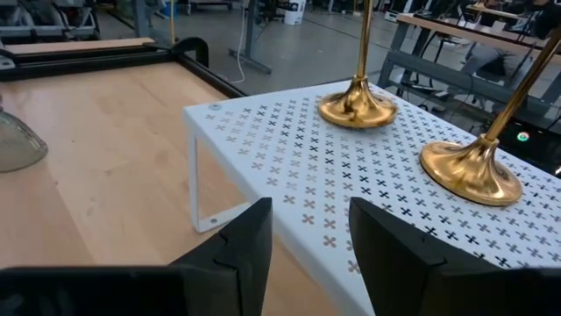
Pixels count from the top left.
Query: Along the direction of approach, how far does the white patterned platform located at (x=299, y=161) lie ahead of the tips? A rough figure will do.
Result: It's 8 centimetres.
